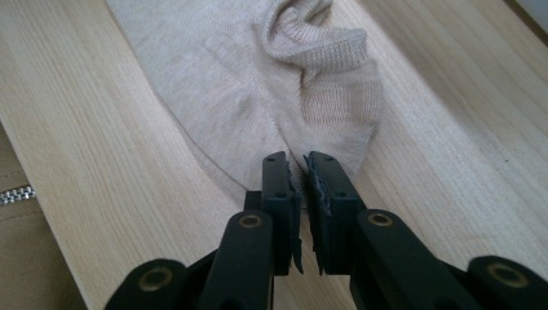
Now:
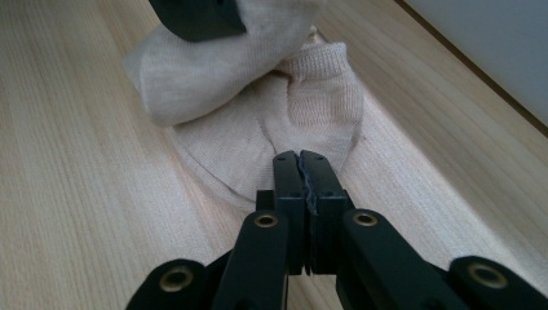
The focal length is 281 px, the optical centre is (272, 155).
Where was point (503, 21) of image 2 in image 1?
out of view
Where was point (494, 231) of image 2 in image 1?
[437, 93]
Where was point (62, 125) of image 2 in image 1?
[45, 27]
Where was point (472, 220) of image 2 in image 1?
[419, 85]
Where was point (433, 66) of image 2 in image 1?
out of view
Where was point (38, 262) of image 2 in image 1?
[51, 145]
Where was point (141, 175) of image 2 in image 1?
[123, 66]
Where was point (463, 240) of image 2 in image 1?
[408, 103]
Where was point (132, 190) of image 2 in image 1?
[117, 81]
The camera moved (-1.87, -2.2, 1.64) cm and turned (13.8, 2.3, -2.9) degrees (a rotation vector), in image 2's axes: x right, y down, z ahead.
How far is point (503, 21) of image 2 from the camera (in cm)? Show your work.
Match in image 1: out of view, so can't triangulate
Depth by eye ~ 10.2 cm
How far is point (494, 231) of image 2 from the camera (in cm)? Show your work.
Match in image 1: (437, 93)
Lens distortion: small
Corrected for the turn = (437, 93) rotated by (-13.8, -2.3, 2.9) degrees = (420, 170)
Parallax in x = 420 - 494 = -74 px
Pixels from centre = 420 - 272 = 148 px
Depth = (focal length * move right - pixels from centre * move ahead) / parallax = (281 * (-1.87) - 148 * 1.64) / (-74) = (-525.47 - 242.72) / (-74) = -768.19 / (-74) = 10.4 cm
